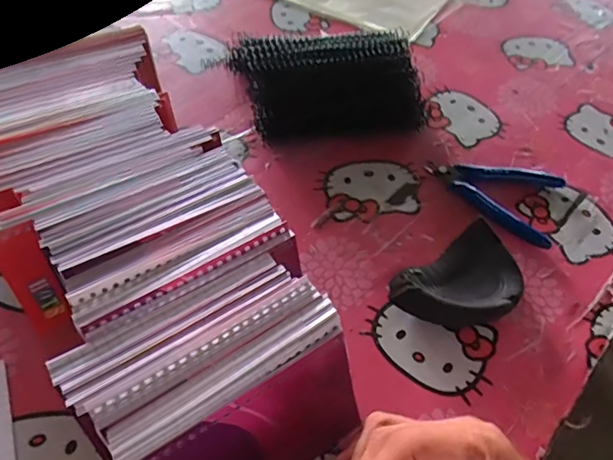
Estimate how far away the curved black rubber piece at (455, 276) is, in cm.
37.4
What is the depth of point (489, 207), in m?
0.441
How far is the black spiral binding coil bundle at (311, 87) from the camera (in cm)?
47.7
